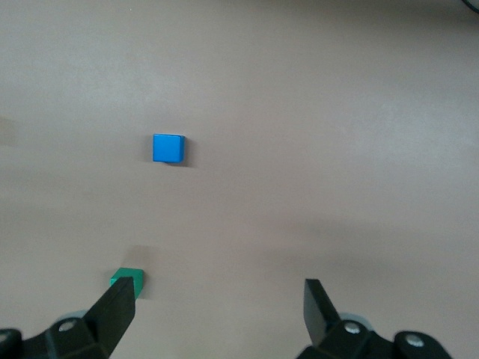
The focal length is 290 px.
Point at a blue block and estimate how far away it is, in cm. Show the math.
Pixel: (168, 146)
Opposite edges: (153, 148), (183, 148)
Apparent span = 183 - 153 = 30 px
Physical span ≈ 5.5 cm
Depth = focal length · physical span / apparent span = 290 · 5.5 / 30 = 53.2 cm
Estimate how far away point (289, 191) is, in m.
0.593
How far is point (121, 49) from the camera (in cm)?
54.1
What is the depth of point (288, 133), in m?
0.576
